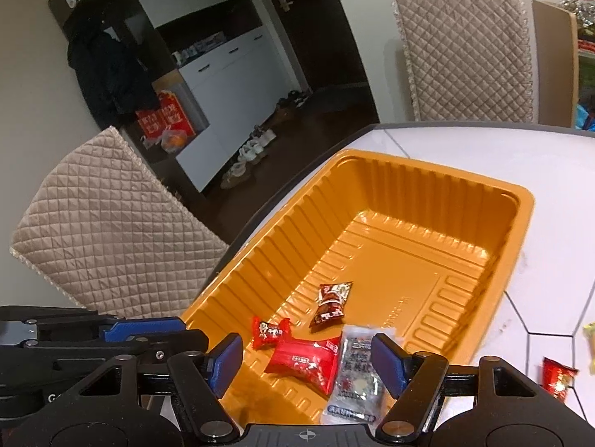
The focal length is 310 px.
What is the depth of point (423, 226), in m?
0.31
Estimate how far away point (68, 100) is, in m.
1.29
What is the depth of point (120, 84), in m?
1.48
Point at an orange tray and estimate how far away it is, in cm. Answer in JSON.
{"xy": [426, 241], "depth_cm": 29.9}
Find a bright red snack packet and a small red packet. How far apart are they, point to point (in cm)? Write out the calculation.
Bright red snack packet: pixel (308, 360), depth: about 22.9 cm
Small red packet: pixel (267, 334), depth: about 27.5 cm
Offset across the image: about 3.9 cm
Depth offset = 27.5 - 22.9 = 4.6 cm
Distance = sqrt(offset across the image^2 + depth offset^2) = sqrt(3.9^2 + 4.6^2) = 6.0 cm
